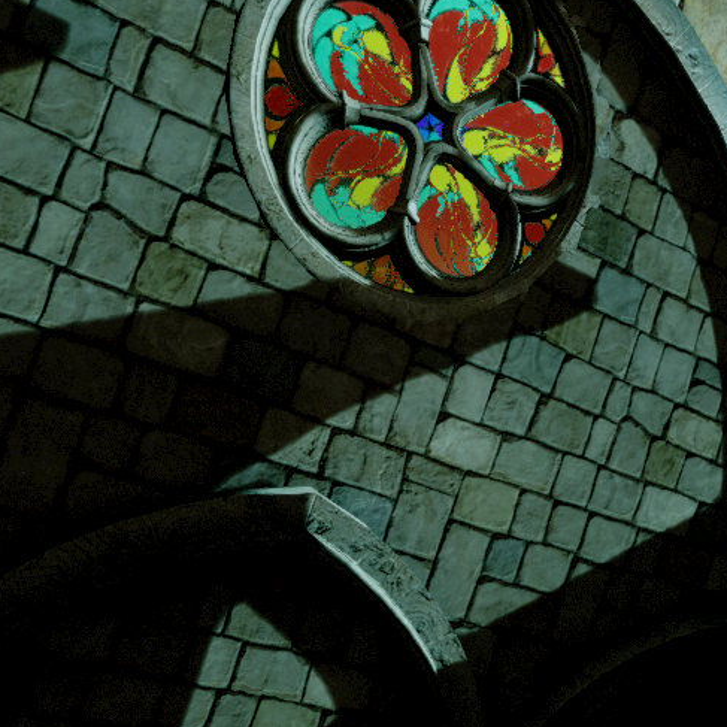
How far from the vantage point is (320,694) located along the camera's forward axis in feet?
10.7

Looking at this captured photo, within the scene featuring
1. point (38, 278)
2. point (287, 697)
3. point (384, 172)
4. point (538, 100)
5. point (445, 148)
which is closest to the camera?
point (38, 278)

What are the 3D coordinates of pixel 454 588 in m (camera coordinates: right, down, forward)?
(0.72, 1.80, 3.72)

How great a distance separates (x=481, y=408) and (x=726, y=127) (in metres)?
3.22

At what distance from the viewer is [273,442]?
3.31 m

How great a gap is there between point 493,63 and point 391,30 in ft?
6.87

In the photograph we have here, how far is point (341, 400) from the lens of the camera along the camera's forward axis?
3.46 m

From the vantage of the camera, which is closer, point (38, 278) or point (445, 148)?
point (38, 278)

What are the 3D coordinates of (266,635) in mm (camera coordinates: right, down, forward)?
(-671, 1886, 3135)

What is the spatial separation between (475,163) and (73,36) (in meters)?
2.83

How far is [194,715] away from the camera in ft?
9.79

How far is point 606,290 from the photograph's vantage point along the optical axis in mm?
4163

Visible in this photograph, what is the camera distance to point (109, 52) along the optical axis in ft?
10.0

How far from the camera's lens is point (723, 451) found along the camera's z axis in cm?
455

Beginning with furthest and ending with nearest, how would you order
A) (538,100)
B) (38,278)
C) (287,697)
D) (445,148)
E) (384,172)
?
(384,172) → (538,100) → (445,148) → (287,697) → (38,278)

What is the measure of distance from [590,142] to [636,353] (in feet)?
5.82

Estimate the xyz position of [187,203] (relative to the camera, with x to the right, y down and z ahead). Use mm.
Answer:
(-1164, -1039, 3159)

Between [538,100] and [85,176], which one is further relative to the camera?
[538,100]

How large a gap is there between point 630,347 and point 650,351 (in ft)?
0.68

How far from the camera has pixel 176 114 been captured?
10.4 ft

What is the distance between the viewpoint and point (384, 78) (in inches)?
392

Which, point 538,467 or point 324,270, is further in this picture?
point 538,467

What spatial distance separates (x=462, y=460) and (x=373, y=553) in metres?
1.00
